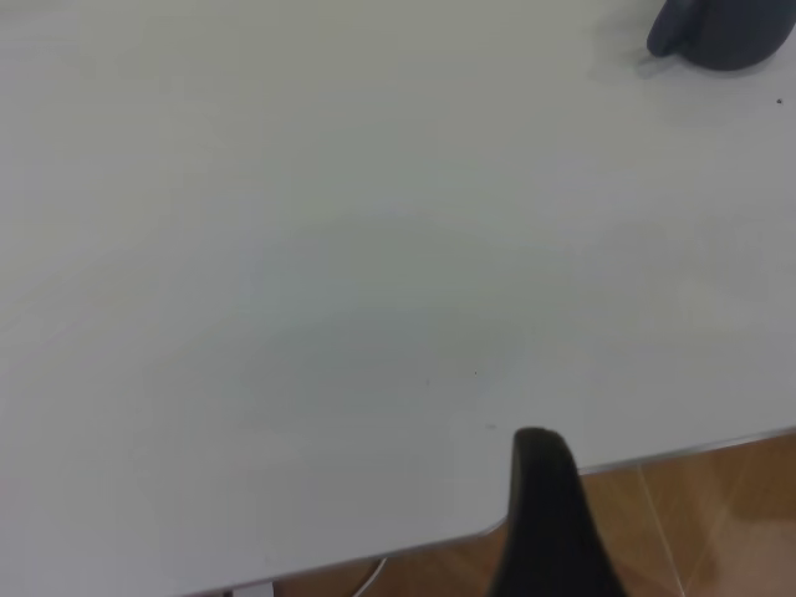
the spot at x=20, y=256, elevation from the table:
0 centimetres
